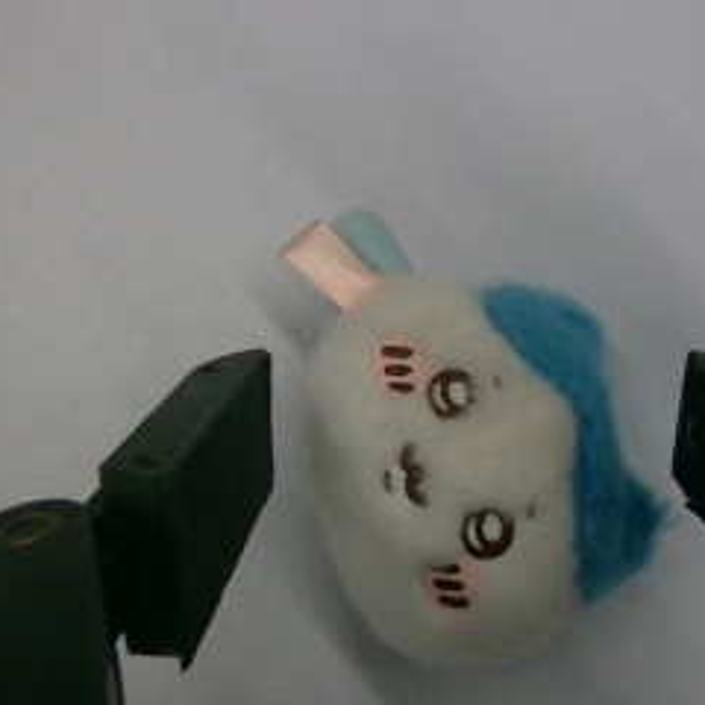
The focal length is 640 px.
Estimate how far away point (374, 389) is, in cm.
9.7
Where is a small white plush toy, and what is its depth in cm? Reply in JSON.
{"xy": [474, 471], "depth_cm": 9.1}
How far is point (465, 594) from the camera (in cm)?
9.3
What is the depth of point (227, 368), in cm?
8.9
